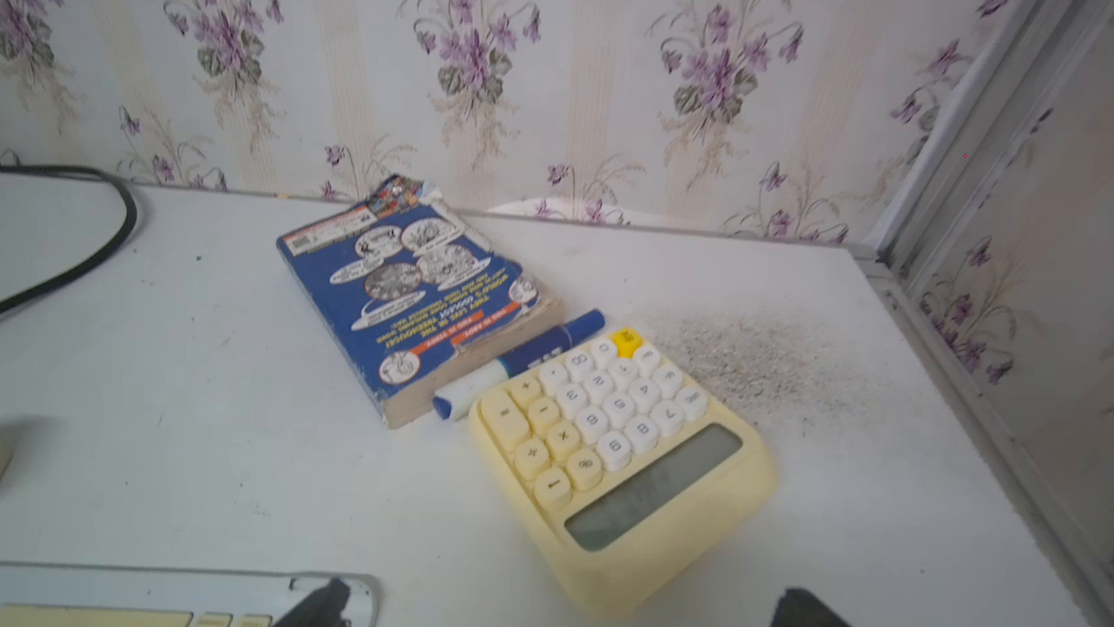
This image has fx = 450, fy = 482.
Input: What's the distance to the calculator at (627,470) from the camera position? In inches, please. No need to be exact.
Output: 9 inches
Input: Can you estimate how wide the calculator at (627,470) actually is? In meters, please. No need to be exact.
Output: 0.12 meters
